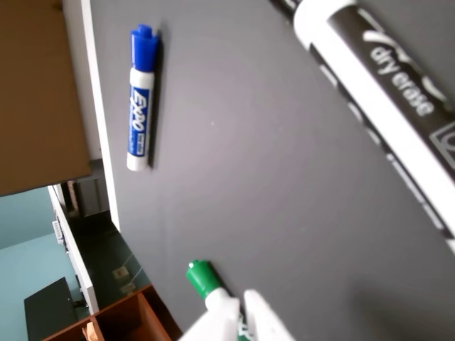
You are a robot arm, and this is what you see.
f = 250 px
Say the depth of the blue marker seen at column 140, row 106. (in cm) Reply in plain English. It's 19.5 cm away.
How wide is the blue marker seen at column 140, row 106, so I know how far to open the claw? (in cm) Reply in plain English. Around 1.7 cm across.
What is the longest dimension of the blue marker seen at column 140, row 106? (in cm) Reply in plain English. close to 12.3 cm
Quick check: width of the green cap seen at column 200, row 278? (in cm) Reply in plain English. The green cap seen at column 200, row 278: about 1.9 cm.
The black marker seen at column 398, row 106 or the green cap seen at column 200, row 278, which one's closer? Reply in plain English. The black marker, by the look of it.
